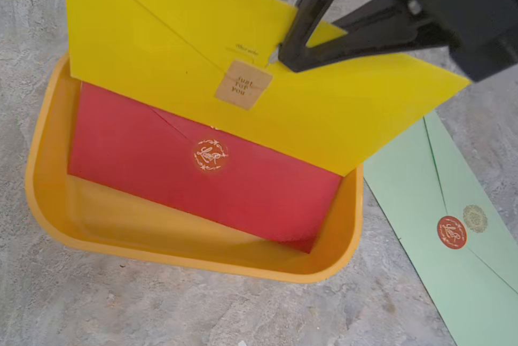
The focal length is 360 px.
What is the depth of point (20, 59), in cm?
33.2
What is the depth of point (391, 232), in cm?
33.0
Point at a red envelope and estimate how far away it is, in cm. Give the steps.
Location: (150, 167)
Opposite edges: (75, 127), (325, 217)
Span in the image = √((325 - 75)² + (217 - 127)²) = 266 px
Real span ≈ 21.3 cm
Depth = focal length × real span / span in the image = 360 × 21.3 / 266 = 28.8 cm
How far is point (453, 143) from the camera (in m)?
0.361
